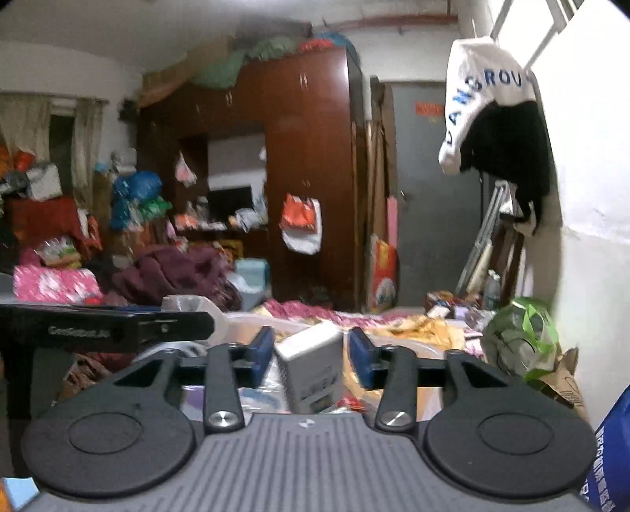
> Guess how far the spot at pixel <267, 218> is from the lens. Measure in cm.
Around 258.0 cm
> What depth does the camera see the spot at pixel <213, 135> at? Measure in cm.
Around 283.3 cm
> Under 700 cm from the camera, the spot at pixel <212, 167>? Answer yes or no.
Yes
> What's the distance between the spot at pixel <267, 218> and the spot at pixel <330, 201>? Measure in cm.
Around 60.1 cm
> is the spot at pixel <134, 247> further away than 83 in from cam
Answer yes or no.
Yes
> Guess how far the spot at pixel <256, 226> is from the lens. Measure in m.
Around 2.687 m
